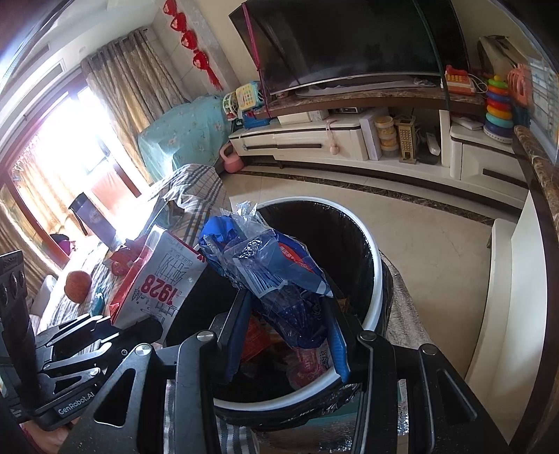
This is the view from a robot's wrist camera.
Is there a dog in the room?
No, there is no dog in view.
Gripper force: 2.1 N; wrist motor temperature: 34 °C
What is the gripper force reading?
The gripper force reading is 2.1 N.
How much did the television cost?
The photo doesn't show what the television cost, so I can't tell.
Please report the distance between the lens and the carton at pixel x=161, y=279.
It's 13.6 centimetres away.
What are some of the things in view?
Trash bin, crumpled blue wrapper, television, curtains, stacking ring toy
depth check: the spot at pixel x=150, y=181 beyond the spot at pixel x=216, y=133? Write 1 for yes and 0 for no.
1
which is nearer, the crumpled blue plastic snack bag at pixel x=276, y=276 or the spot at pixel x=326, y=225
Should be the crumpled blue plastic snack bag at pixel x=276, y=276.
